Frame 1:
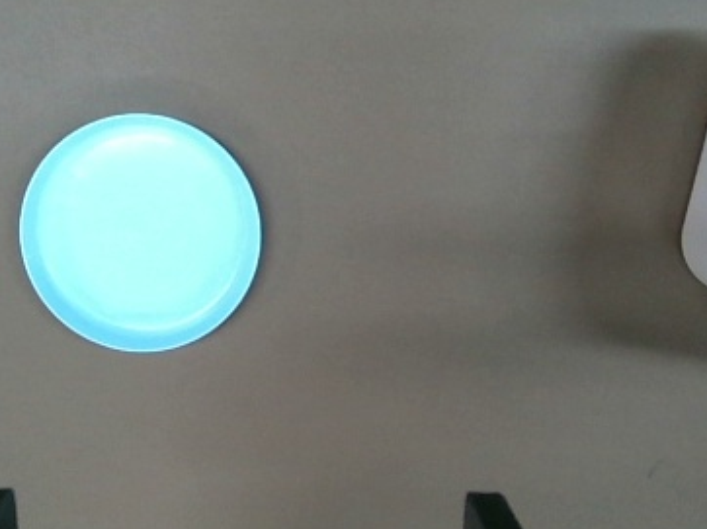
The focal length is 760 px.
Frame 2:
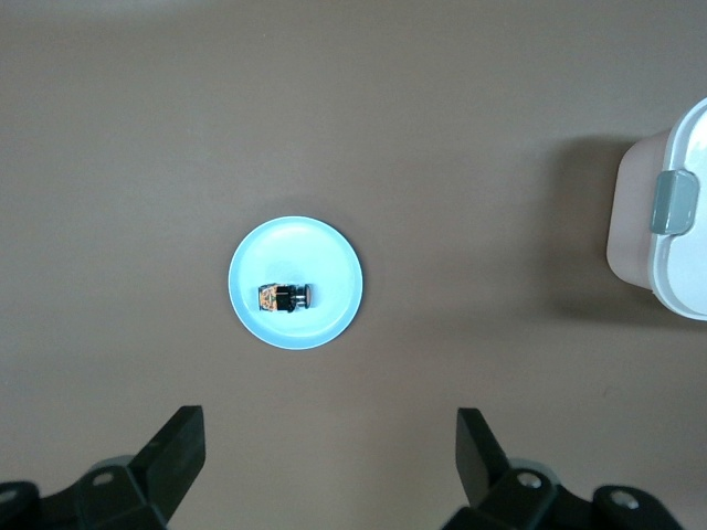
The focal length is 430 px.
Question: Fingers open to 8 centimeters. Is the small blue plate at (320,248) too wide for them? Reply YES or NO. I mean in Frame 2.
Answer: YES.

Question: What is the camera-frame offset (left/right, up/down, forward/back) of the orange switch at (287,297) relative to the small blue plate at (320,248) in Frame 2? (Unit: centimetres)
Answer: 4.4 centimeters left, 6.6 centimeters down, 2.3 centimeters back.

